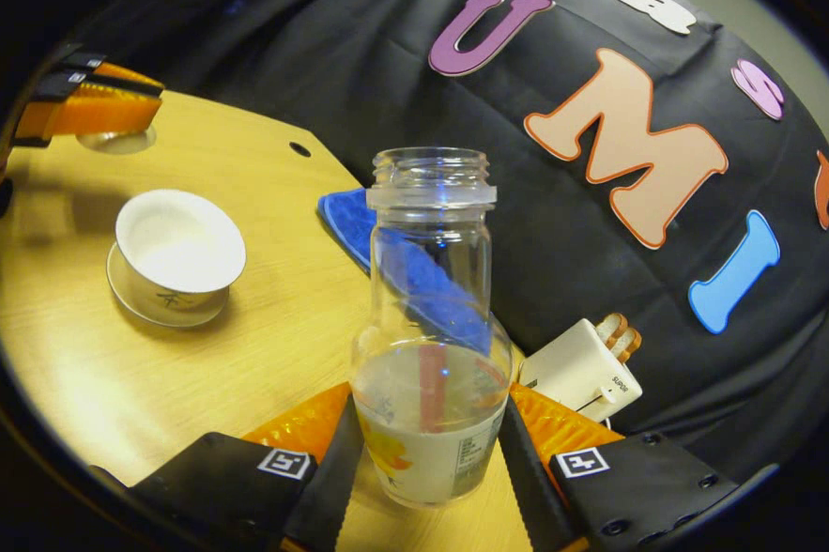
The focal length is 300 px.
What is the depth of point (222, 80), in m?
0.726
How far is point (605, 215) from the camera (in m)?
0.466
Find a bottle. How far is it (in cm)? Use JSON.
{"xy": [432, 360], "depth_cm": 9.0}
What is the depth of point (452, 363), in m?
0.090
